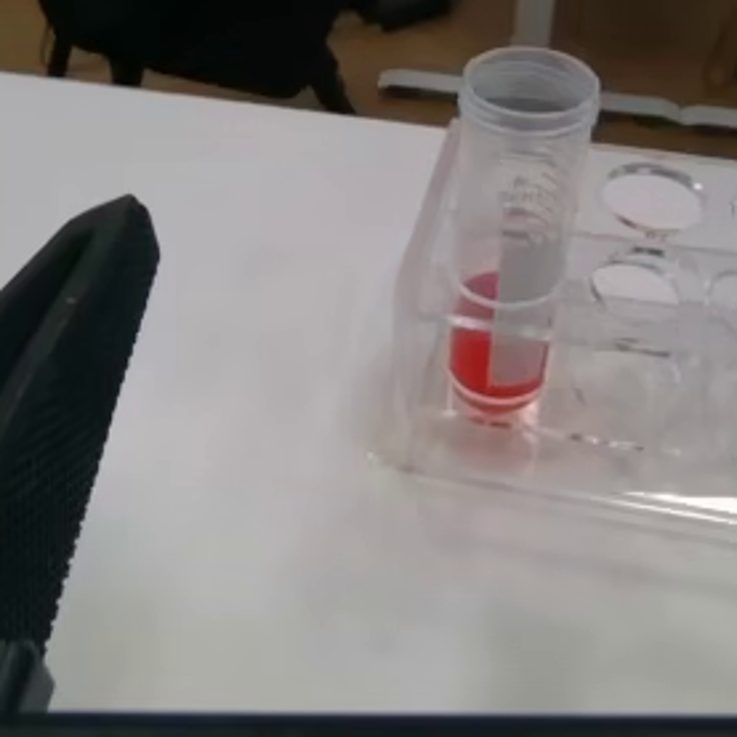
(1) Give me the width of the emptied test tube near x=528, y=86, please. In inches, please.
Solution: 1 inch
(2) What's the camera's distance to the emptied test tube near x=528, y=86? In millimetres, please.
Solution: 190 millimetres
